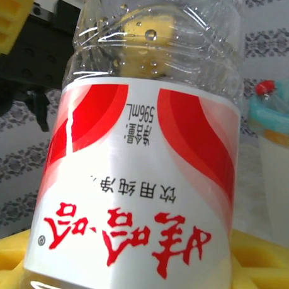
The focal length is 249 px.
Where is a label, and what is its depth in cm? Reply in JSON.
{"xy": [146, 176], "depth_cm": 5.3}
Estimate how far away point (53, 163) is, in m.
0.064
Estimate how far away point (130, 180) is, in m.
0.053
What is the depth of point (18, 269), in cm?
6.0
